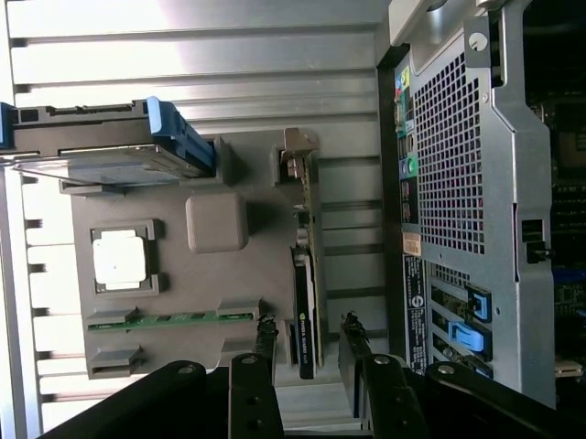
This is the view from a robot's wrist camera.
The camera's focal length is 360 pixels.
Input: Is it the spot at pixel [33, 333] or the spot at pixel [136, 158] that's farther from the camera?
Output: spot at pixel [33, 333]
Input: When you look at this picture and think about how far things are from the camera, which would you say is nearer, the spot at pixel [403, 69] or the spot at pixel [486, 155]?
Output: spot at pixel [486, 155]
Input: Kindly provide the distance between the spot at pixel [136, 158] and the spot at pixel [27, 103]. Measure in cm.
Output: 21.5
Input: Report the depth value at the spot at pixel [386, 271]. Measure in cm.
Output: 31.6
